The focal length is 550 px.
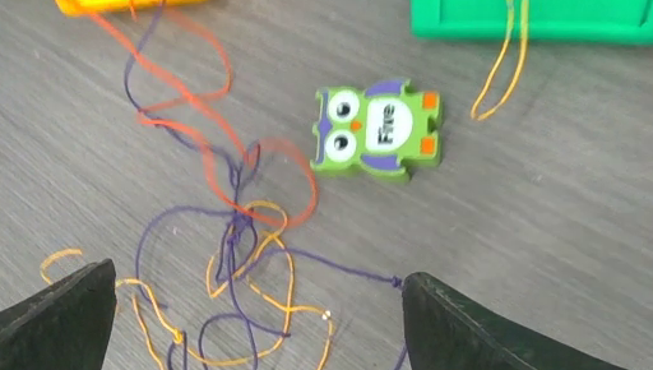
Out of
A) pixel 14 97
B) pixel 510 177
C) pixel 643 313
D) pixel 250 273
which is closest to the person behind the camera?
pixel 643 313

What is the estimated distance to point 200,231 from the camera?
0.344 meters

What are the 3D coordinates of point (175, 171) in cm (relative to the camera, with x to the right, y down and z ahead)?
(-10.1, -0.9, 36.0)

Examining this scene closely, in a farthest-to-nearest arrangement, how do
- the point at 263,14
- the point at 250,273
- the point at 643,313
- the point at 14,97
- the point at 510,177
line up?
the point at 14,97, the point at 263,14, the point at 250,273, the point at 510,177, the point at 643,313

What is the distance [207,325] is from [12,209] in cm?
19.0

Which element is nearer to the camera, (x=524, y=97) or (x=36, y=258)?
(x=524, y=97)

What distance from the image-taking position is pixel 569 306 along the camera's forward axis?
27.7 centimetres

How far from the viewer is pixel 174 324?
0.333 metres

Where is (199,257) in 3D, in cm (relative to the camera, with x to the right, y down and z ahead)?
(-8.0, 4.5, 34.0)

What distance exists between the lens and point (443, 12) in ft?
0.959

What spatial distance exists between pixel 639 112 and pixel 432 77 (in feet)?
0.340

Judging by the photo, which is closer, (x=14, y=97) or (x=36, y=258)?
(x=36, y=258)

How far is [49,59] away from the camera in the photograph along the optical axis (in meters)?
0.418

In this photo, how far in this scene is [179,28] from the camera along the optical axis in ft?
1.272

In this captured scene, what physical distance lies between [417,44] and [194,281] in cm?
19.6

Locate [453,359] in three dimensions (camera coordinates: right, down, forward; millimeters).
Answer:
(25, 35, 111)

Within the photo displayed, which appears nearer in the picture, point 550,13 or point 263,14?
point 550,13

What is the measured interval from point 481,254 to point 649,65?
0.125 metres

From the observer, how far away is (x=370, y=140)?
307mm

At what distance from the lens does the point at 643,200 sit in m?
0.281

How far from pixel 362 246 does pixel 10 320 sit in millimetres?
233

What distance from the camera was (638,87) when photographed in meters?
0.294

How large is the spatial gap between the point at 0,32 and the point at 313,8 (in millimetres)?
278
